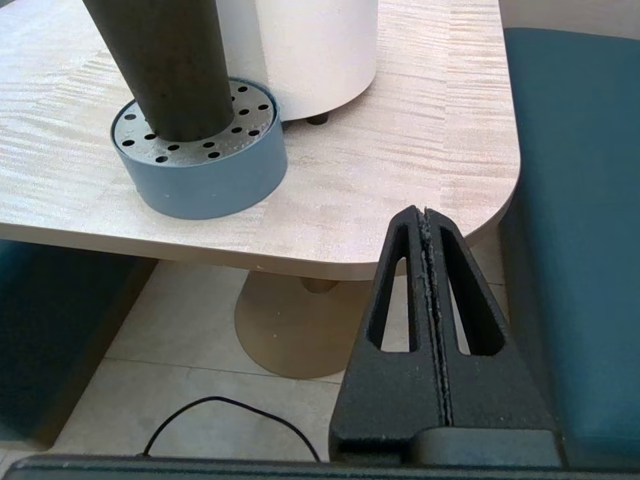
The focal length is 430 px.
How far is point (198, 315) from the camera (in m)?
1.124
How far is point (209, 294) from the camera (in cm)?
116.8
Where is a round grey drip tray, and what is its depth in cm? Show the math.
Pixel: (203, 179)
Edges: (127, 169), (282, 135)
Span in pixels = √((282 - 127)² + (169 - 135)²) = 159 px
Physical span ≈ 11.1 cm
Distance = focal length × physical span / span in pixels = 430 × 11.1 / 159 = 30.0 cm
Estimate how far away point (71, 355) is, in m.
0.909
